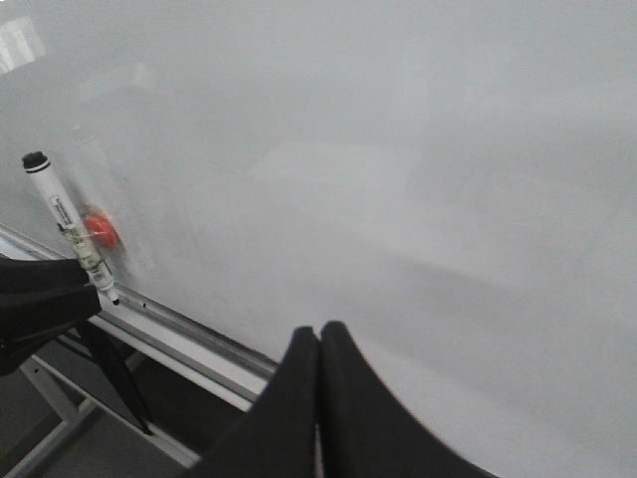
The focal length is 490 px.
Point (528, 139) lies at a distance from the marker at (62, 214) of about 30.8 cm.
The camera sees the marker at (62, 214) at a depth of 34.0 cm.
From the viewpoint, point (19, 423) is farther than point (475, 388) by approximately 91.2 cm.
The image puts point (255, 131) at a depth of 21.4 cm.
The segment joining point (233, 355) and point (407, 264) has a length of 20.4 cm.
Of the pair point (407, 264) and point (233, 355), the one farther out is point (233, 355).
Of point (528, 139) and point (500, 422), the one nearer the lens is point (528, 139).
